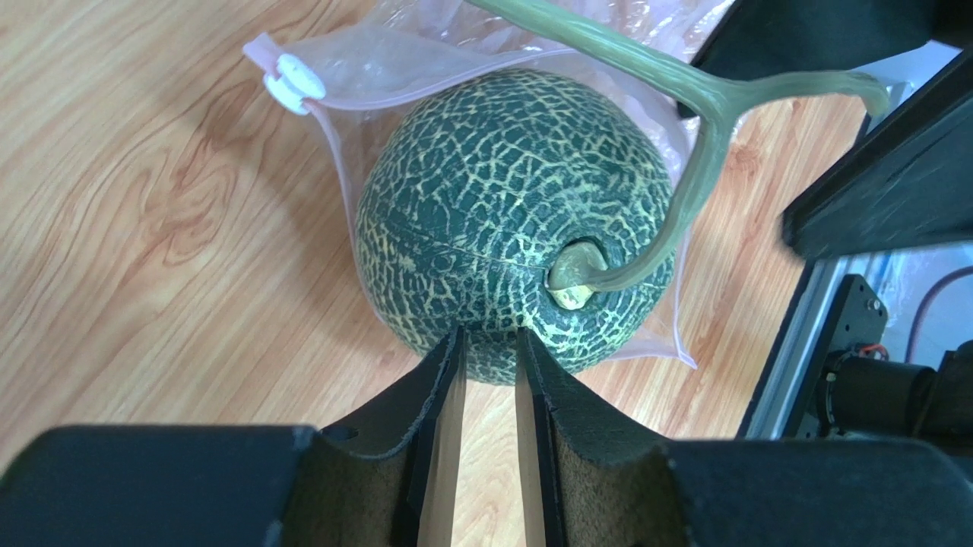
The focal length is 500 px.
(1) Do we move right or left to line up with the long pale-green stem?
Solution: right
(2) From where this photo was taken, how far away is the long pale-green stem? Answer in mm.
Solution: Depth: 100 millimetres.
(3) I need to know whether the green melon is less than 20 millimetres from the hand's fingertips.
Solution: No.
